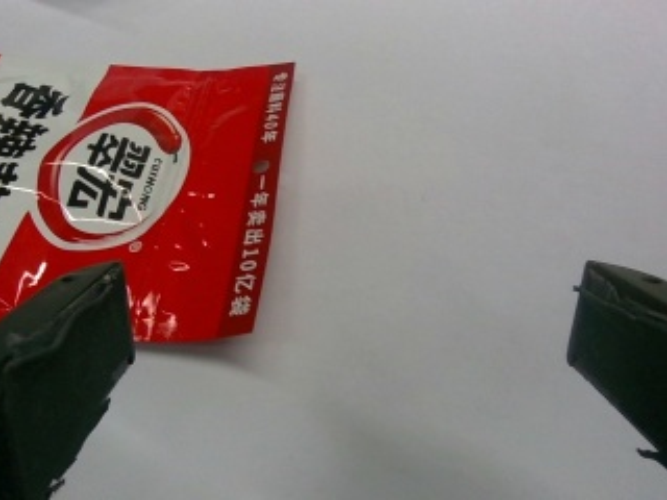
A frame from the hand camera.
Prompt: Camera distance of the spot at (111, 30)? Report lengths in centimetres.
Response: 26.5 centimetres.

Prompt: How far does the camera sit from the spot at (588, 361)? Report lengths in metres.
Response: 0.087 metres.

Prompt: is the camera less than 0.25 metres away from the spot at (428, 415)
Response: Yes.

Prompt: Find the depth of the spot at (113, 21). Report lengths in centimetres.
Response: 27.0 centimetres.

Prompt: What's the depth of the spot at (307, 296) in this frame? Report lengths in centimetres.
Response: 17.2 centimetres.

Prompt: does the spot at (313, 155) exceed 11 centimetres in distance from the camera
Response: Yes.

